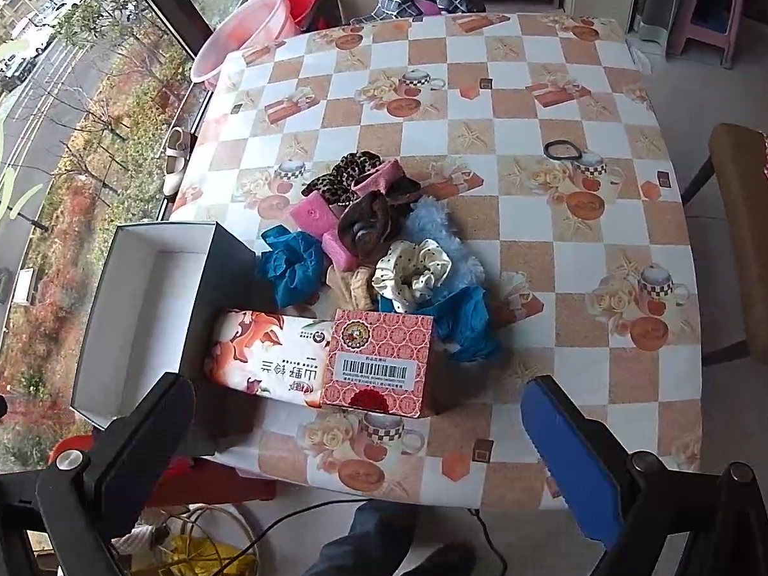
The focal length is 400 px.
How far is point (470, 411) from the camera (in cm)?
39.1
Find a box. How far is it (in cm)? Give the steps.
Location: (381, 355)
Endpoints: (328, 355), (431, 368)
Apparent size = sqrt((431 - 328)^2 + (368 - 355)^2) = 104 px
Actual size ≈ 8.0 cm
Distance = focal length * actual size / apparent size = 400 * 8.0 / 104 = 30.8 cm
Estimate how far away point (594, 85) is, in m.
0.484
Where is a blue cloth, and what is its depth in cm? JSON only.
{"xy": [292, 262], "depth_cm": 47.0}
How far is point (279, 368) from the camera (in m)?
0.399
